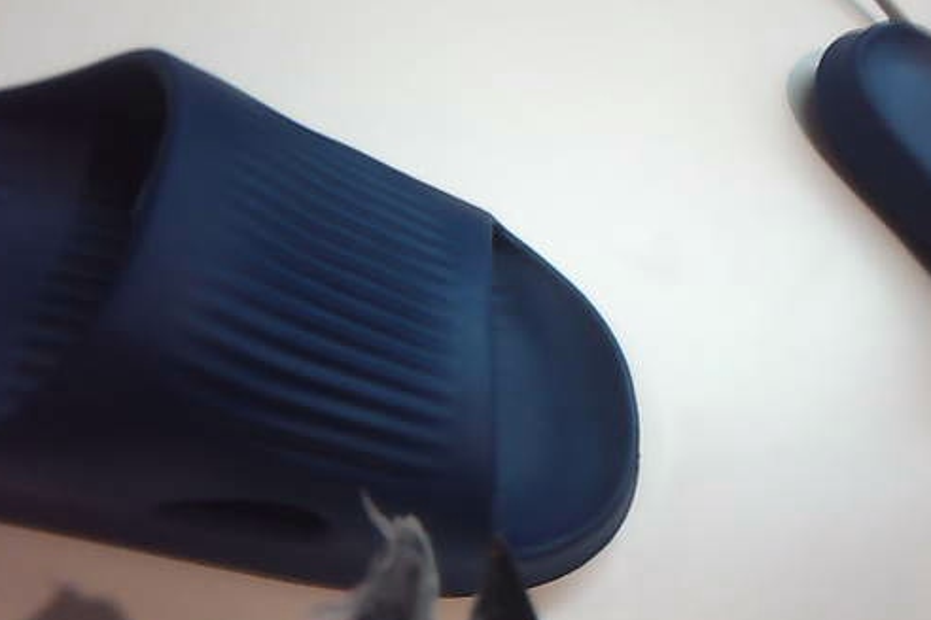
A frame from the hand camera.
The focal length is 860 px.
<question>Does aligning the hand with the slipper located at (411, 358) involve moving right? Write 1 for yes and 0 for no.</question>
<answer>0</answer>
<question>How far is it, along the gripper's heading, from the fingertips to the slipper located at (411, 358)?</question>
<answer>approx. 3.2 inches</answer>
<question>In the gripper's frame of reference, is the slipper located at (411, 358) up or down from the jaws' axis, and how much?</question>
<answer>down by 1.3 inches</answer>
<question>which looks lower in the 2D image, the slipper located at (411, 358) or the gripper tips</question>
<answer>the gripper tips</answer>
